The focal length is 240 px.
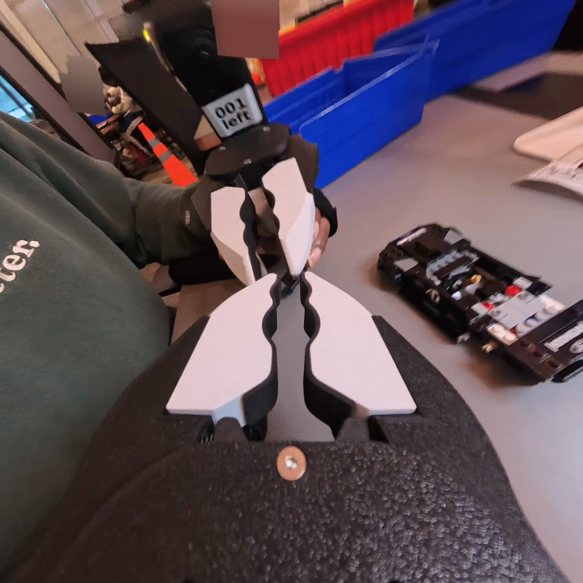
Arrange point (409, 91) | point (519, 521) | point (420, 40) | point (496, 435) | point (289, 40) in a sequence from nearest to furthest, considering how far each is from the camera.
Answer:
1. point (519, 521)
2. point (496, 435)
3. point (409, 91)
4. point (420, 40)
5. point (289, 40)

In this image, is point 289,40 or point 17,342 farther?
point 289,40

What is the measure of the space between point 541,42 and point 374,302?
0.667 meters

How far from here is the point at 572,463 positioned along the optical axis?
0.134 metres

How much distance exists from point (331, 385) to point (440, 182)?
361 millimetres

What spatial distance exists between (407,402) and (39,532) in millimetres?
206

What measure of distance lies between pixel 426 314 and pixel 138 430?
0.219 m

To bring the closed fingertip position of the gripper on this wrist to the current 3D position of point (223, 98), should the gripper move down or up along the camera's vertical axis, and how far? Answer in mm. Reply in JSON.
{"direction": "up", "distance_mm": 132}

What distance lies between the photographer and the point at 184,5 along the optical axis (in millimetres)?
131

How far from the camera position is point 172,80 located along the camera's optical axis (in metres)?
1.015

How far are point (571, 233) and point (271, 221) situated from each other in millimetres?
272

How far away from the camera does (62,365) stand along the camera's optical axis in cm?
17.2

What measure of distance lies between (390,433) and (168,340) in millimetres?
279

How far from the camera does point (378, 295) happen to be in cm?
24.2

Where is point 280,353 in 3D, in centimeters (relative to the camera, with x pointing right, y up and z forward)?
(-1.0, -5.9, 23.3)

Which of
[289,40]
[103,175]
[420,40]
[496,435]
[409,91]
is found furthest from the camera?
[289,40]

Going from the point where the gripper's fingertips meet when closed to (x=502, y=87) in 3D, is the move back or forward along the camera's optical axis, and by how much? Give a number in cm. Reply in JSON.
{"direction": "forward", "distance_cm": 30.3}

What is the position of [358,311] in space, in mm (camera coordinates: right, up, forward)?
(27, -8, 98)

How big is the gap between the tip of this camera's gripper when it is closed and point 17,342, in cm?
18.1

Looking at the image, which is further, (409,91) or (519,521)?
(409,91)

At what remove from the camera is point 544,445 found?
142 mm

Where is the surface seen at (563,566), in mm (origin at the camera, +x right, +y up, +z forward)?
(127, -129, 115)

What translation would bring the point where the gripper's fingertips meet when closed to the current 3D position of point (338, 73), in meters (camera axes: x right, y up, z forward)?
(0.099, 0.449, 0.370)

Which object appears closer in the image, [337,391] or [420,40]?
[337,391]

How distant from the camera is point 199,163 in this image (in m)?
0.936

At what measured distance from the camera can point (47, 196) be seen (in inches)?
8.95

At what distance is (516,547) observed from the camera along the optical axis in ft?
0.138
